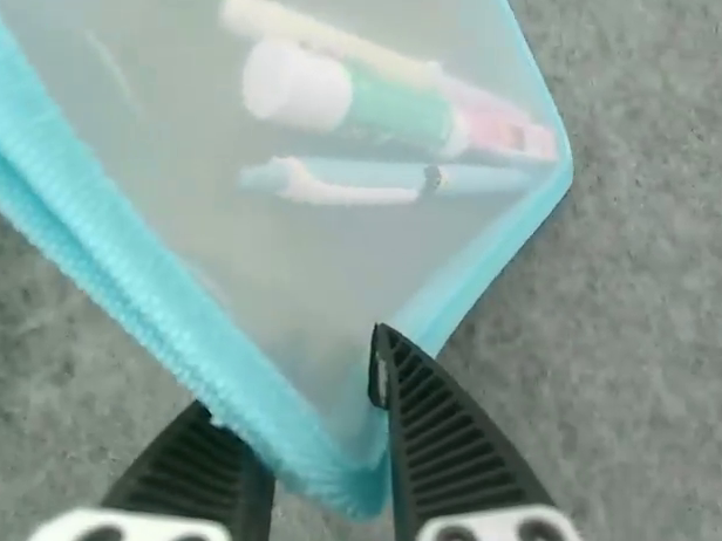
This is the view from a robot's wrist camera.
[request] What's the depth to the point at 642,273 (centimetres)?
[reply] Approximately 24.4 cm.
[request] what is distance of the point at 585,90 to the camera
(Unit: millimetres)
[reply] It's roughly 243 mm from the lens.
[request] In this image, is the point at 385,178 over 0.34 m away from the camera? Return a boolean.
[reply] false
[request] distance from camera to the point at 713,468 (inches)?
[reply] 9.8 in from the camera.
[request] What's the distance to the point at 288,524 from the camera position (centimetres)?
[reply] I'd estimate 19.8 cm.
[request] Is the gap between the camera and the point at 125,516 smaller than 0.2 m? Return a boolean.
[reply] true
